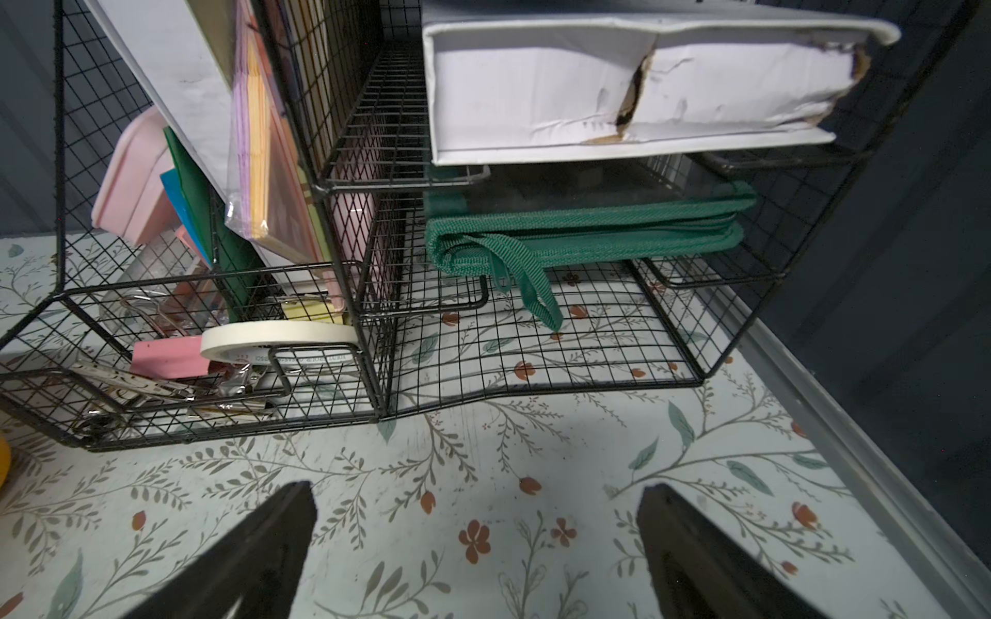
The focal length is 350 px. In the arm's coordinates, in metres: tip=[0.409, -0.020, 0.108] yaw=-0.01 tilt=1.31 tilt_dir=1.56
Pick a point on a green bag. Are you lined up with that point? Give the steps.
Green bag: pixel (585, 236)
Going straight down, the gripper lands at: (482, 594)
Error right in the image: about 0.051 m
Error up in the image: about 0.114 m
Image right, in the arm's axes = (cos(yaw), sin(yaw)) = (cos(-0.01), sin(-0.01)) = (1.000, -0.010)
Image up, in the arm's axes = (-sin(yaw), cos(yaw)) = (0.010, 1.000)
Move = error right * image right + error up * image up = 0.051 * (1.000, -0.010) + 0.114 * (0.010, 1.000) = (0.052, 0.113) m
Goal = tip + move = (0.409, -0.020) + (0.052, 0.113) = (0.461, 0.093) m
Distance to move = sqrt(0.052^2 + 0.113^2) = 0.124 m
Lined up (within 0.02 m)? 0.124 >= 0.02, so no
